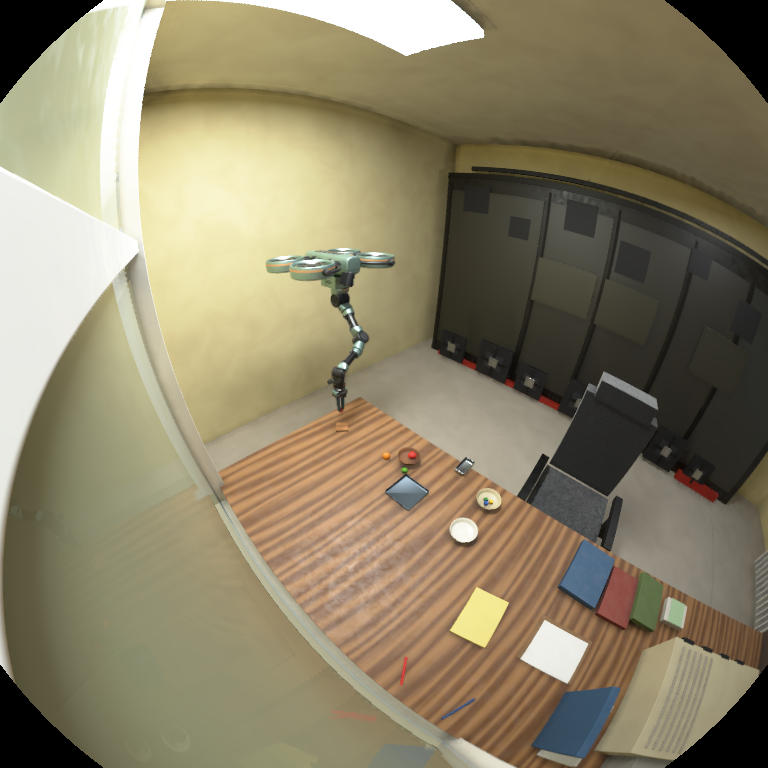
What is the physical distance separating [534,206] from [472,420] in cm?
252.9

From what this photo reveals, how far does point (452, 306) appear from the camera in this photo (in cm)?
382.3

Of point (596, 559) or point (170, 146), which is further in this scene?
point (170, 146)

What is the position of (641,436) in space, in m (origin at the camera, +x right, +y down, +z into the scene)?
(1.502, 0.306, 1.175)

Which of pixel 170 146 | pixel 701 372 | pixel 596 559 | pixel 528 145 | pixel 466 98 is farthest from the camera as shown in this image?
pixel 528 145

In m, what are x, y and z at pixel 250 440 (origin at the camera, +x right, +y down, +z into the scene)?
(-1.318, 0.558, 2.585)

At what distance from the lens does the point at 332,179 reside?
2.24m

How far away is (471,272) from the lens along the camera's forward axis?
3.40 m

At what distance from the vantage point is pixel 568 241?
2.37 metres

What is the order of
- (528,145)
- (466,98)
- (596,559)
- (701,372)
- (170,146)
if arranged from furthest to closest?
(528,145)
(701,372)
(466,98)
(170,146)
(596,559)

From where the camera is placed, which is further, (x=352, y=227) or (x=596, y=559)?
(x=352, y=227)

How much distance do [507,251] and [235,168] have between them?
2.96 meters

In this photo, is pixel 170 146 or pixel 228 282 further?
pixel 228 282

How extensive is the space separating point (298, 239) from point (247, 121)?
1235 mm

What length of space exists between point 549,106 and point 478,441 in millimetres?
3235

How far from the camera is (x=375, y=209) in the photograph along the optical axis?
277.1 centimetres

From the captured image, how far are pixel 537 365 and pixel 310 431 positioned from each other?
9.427ft

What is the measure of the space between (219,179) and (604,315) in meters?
3.82

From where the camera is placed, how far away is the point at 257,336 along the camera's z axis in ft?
8.15

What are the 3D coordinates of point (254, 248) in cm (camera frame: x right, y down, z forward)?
(-110.1, -115.2, 207.9)

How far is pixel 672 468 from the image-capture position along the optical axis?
6.993ft

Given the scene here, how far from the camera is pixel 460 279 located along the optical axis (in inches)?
140.07

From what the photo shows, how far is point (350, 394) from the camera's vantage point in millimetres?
3305
